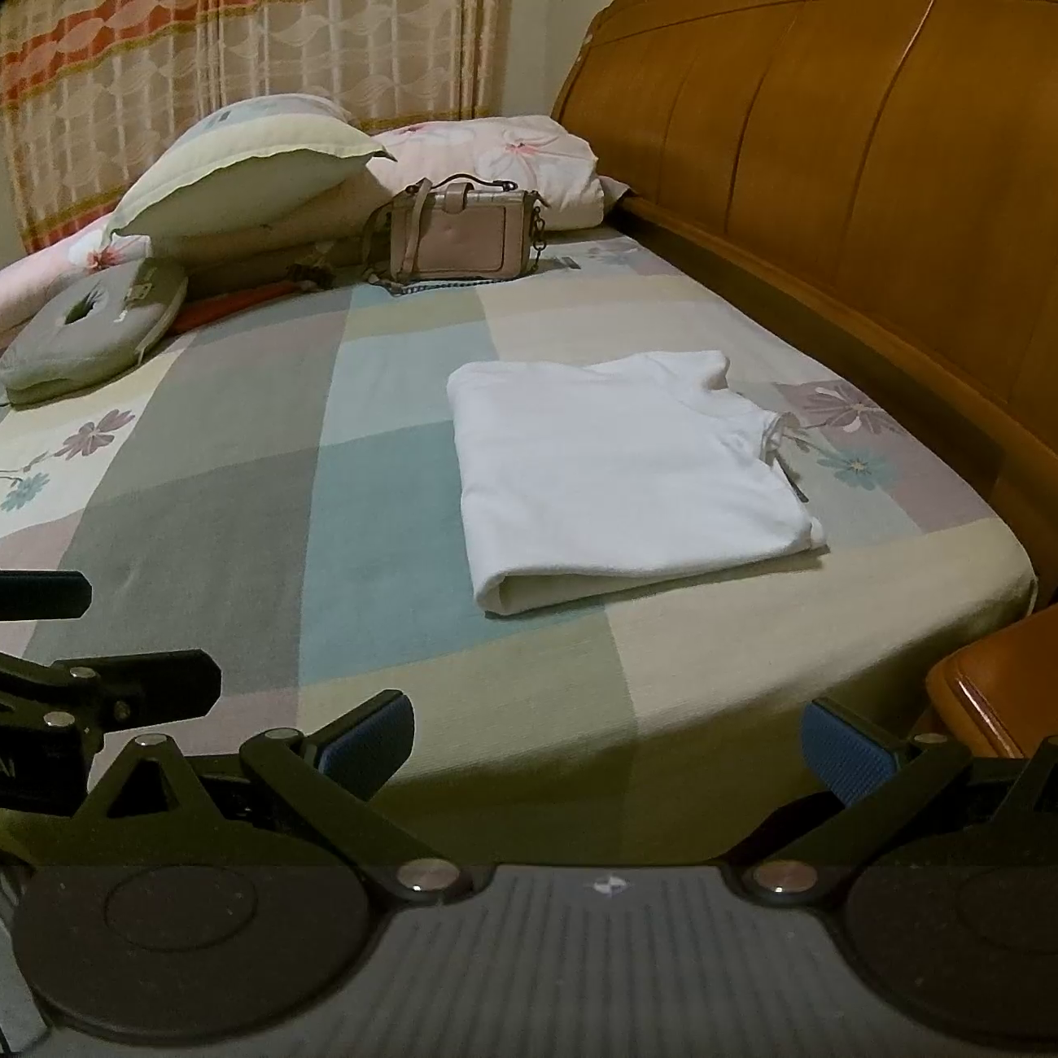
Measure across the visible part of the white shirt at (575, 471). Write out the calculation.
Physical span ≈ 20.4 cm
Opposite edges: (461, 495), (773, 430)
Span in the image = √((773 - 461)² + (495 - 430)²) = 319 px
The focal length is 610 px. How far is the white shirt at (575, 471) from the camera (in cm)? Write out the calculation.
Distance from the camera = focal length × physical span / span in the image = 610 × 20.4 / 319 = 39.0 cm
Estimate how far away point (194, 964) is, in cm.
3.5
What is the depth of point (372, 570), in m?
0.343
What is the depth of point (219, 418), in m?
0.483
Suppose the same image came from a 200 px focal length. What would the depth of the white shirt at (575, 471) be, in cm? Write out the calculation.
Distance from the camera = focal length × physical span / span in the image = 200 × 20.4 / 319 = 12.8 cm
